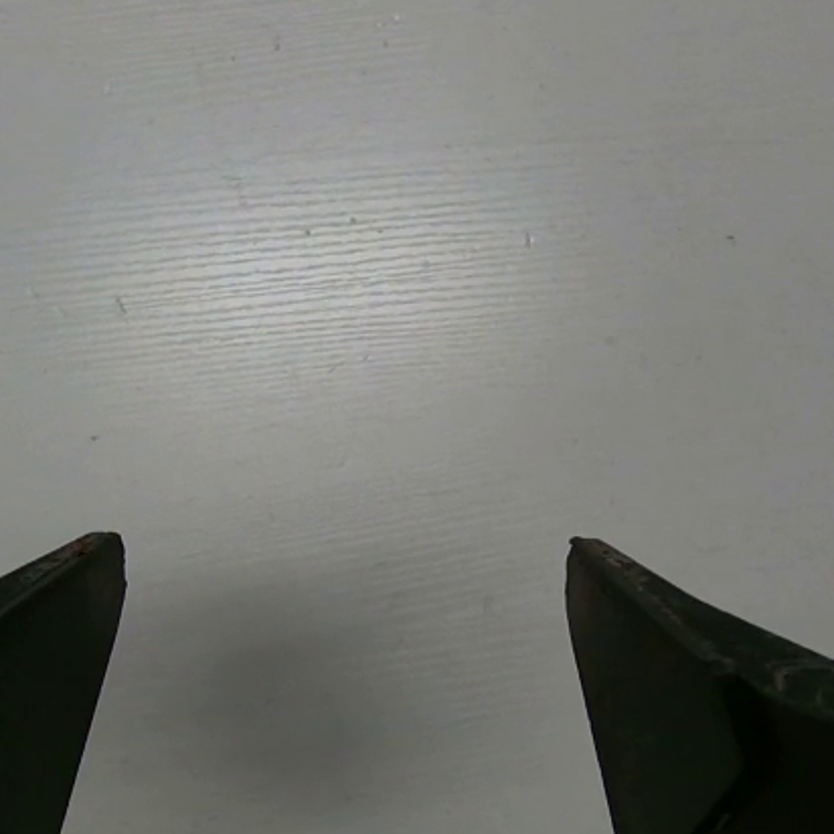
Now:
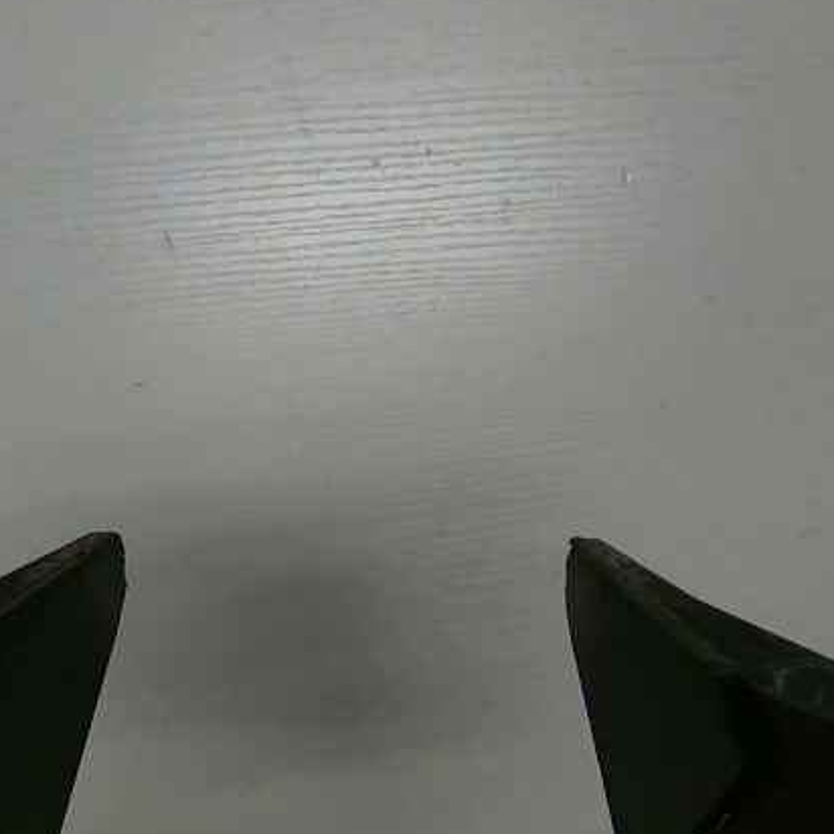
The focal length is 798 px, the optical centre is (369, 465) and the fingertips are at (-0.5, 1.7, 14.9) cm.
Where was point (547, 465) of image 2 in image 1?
[475, 497]
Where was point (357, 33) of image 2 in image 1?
[286, 121]
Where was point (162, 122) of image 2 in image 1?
[113, 200]
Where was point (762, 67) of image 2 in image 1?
[640, 144]
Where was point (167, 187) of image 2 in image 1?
[118, 257]
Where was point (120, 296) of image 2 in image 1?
[76, 357]
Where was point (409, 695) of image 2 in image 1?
[360, 722]
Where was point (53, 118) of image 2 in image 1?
[11, 199]
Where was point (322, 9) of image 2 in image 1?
[255, 100]
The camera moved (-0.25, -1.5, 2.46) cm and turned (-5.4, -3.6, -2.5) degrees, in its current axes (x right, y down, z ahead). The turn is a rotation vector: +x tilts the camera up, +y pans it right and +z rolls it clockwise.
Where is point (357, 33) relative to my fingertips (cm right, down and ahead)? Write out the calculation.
In image 1: (286, 121)
Lens distortion: small
Without the rotation = (286, 121) rotated by (5.4, 3.6, 2.5) degrees = (351, 27)
Shift in x = 351 - 357 = -6 px, too small to triangulate
Depth: about 27.5 cm
Right of the camera = (x - centre x) * depth / focal length = (357 - 369) * 27.5 / 798 = -0.4 cm
Down from the camera = (y - centre y) * depth / focal length = (33 - 465) * 27.5 / 798 = -14.9 cm
From the fingertips = (right, down, depth) - fingertips = (-0.4, -14.9, 27.5) - (-0.5, 1.7, 14.9) = (0.1, -16.6, 12.6) cm
If I closed now, would that point be between the fingertips? no
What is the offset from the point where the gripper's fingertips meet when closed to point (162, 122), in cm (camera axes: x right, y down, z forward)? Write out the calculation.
In image 1: (113, 200)
Lens distortion: small, but the shift is too small to rely on once the turn is undone
Depth: about 27.6 cm
Right of the camera = (x - centre x) * depth / focal length = (162 - 369) * 27.6 / 798 = -7.2 cm
Down from the camera = (y - centre y) * depth / focal length = (122 - 465) * 27.6 / 798 = -11.9 cm
From the fingertips = (right, down, depth) - fingertips = (-7.2, -11.9, 27.6) - (-0.5, 1.7, 14.9) = (-6.7, -13.6, 12.7) cm
If I closed now, would that point be between the fingertips? no
